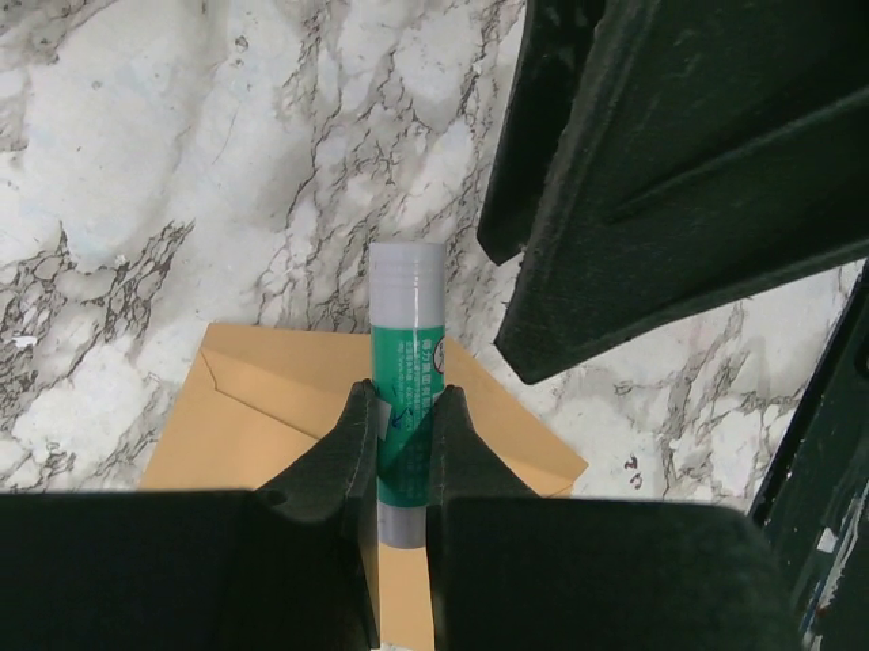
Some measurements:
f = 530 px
Give me the range from the camera to the kraft-brown paper envelope. A rough figure will do.
Answer: I'd say 27 centimeters.
Quick check: the green-and-grey glue stick wider than 4 centimeters? Return a boolean.
Answer: False
Any idea how far the green-and-grey glue stick seen at (405, 277) is from the kraft-brown paper envelope seen at (266, 389)? A rough figure will do.
Answer: About 17 centimeters.
